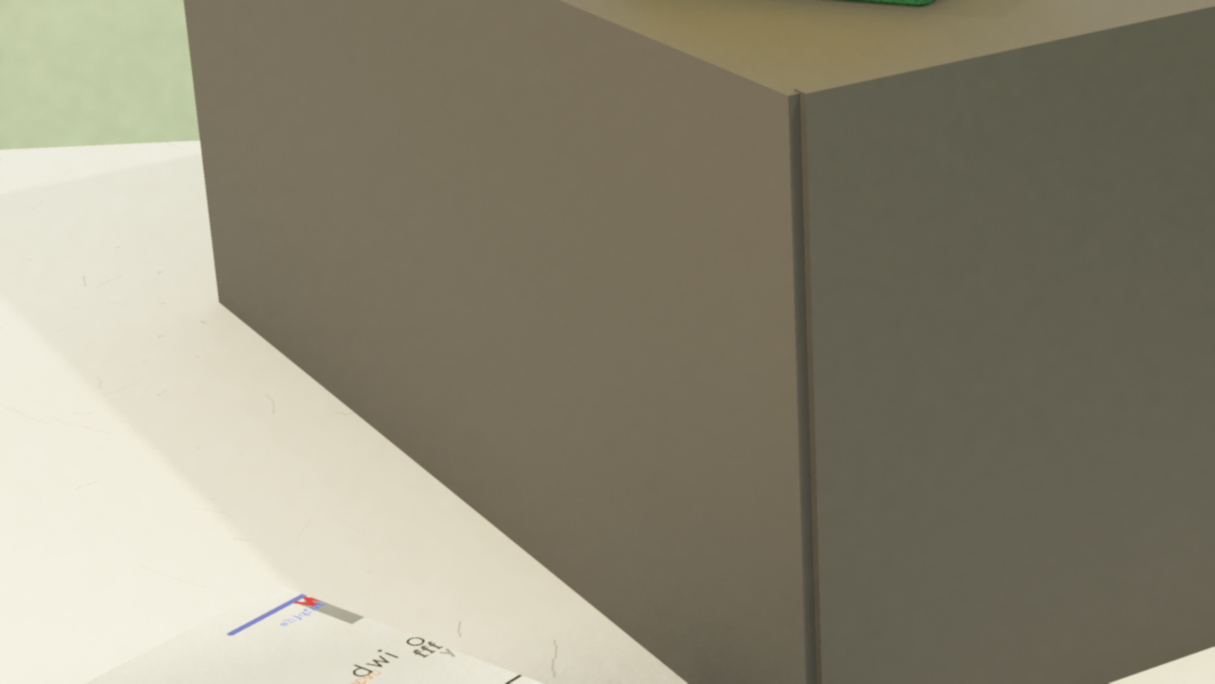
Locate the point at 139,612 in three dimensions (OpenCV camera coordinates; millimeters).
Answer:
(-149, 86, 836)

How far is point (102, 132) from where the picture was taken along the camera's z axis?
2864mm

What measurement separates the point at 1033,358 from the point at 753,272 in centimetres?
8.4

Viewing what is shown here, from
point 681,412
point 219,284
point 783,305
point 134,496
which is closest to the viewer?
point 783,305

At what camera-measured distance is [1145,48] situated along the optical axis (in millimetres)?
694

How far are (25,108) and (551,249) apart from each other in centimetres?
213.1

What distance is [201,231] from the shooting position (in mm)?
1183

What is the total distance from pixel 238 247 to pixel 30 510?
0.595 feet

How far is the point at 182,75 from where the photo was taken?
288.1cm

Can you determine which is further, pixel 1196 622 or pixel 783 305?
pixel 1196 622

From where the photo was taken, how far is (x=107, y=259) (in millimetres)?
1154

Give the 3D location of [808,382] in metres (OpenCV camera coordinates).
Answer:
(0.052, 0.010, 0.677)

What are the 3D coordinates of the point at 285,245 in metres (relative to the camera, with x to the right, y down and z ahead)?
(-0.123, -0.037, 1.005)

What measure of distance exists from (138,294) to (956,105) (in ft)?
1.731

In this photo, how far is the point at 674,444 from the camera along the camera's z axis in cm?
74.6

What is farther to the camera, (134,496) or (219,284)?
(219,284)

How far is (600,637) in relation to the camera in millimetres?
804

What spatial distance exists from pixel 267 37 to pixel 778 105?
36.4 centimetres

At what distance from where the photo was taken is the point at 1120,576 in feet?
2.460

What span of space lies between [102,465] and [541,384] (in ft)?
0.678

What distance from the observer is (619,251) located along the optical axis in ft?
2.461

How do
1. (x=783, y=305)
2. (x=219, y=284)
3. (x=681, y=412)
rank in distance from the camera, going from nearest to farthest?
(x=783, y=305) → (x=681, y=412) → (x=219, y=284)
